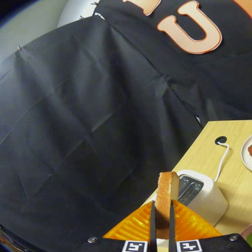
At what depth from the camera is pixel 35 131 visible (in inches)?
30.49

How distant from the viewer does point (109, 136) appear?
93.3cm

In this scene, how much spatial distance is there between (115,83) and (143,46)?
0.373 meters

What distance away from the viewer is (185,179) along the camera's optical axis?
287 millimetres

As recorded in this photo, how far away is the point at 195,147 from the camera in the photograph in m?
0.634

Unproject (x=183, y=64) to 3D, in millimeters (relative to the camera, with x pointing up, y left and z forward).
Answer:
(455, -327, 808)

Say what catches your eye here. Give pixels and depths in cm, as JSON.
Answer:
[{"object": "white toaster", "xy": [206, 194], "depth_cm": 22.2}]

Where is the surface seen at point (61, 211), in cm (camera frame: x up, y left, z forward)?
(-59.1, 46.5, 74.0)

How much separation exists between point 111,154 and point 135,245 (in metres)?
0.883

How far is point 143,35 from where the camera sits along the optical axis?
0.833m

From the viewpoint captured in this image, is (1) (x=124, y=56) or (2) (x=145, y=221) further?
(1) (x=124, y=56)

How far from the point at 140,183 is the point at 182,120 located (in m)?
0.606

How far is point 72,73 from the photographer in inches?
35.14

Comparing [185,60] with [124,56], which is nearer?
[185,60]

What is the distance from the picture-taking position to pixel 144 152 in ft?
3.308

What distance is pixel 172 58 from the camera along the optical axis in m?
0.826

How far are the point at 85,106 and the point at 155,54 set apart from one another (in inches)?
23.96

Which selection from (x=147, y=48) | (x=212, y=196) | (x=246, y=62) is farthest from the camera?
(x=147, y=48)
